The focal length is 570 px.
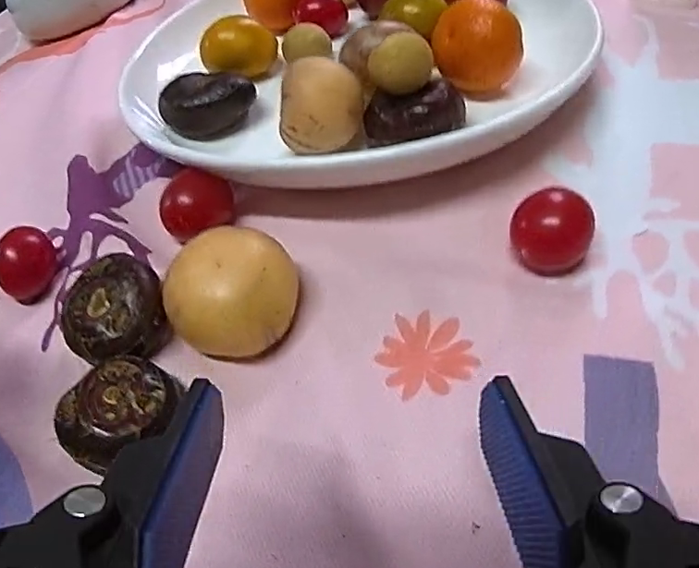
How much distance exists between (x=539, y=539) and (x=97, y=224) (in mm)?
216

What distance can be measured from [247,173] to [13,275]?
113 millimetres

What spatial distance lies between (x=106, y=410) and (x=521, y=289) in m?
0.141

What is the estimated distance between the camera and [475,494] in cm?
14.7

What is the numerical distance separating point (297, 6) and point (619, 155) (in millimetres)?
206

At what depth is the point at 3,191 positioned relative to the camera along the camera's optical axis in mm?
284

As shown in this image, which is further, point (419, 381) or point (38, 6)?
point (38, 6)

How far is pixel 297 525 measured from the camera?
0.150 meters

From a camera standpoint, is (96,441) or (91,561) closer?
(91,561)

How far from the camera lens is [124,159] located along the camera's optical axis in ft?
0.928

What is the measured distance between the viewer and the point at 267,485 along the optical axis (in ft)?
0.523

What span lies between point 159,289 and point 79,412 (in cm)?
5.3

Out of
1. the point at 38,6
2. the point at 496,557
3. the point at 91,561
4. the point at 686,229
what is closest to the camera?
the point at 91,561

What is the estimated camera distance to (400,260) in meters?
0.206

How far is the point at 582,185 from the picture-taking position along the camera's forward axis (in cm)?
21.3

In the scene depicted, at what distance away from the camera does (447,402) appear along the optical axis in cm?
16.7

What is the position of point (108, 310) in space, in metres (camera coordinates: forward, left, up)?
(0.185, 0.083, -0.010)

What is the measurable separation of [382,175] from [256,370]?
0.082 m

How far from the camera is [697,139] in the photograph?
0.212 m

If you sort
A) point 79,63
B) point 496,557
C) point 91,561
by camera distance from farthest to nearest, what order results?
1. point 79,63
2. point 496,557
3. point 91,561

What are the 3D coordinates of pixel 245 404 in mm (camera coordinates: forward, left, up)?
(179, 33, -39)

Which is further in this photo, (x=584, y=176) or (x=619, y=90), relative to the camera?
(x=619, y=90)

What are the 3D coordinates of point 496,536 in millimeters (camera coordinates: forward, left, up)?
(138, -39, -68)
